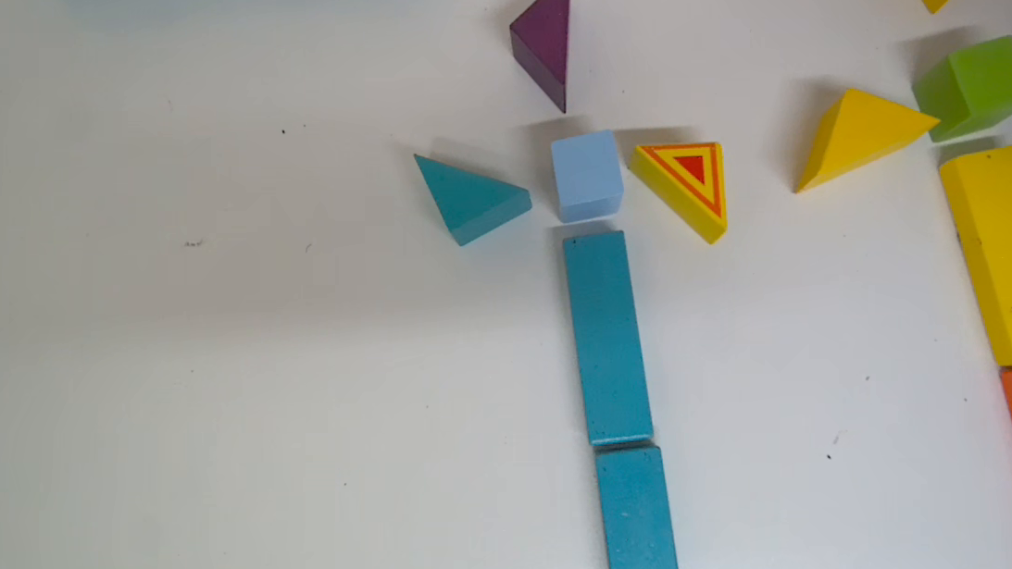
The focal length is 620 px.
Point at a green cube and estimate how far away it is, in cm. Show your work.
Position in the image: (972, 90)
Edge pixels: (958, 50), (988, 127)
Size in the image = sqrt((988 - 958)^2 + (127 - 50)^2) = 83 px
True size: about 3.5 cm
Depth = focal length * true size / size in the image = 620 * 3.5 / 83 = 26.1 cm
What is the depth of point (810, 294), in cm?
29.1
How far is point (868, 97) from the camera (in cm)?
27.5
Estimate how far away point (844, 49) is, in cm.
30.9
